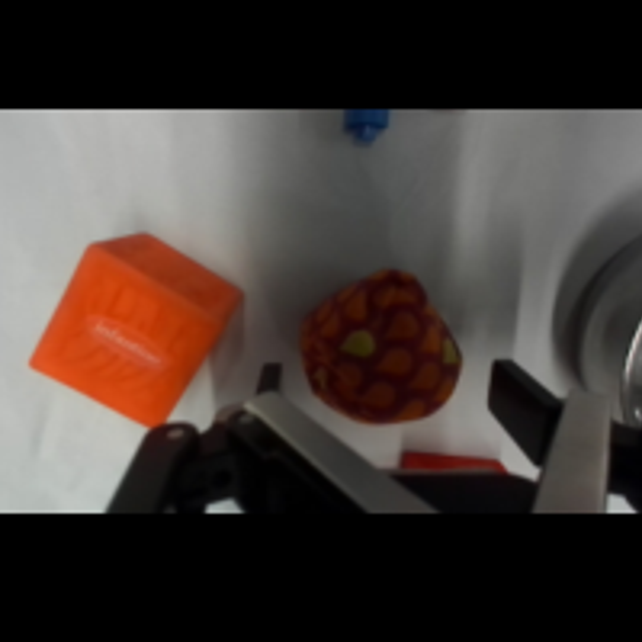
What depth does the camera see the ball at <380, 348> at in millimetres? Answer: ~152 millimeters
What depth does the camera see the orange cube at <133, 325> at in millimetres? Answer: ~141 millimeters
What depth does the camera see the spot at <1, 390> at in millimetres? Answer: ~199 millimeters
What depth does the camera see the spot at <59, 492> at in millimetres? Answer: ~217 millimeters
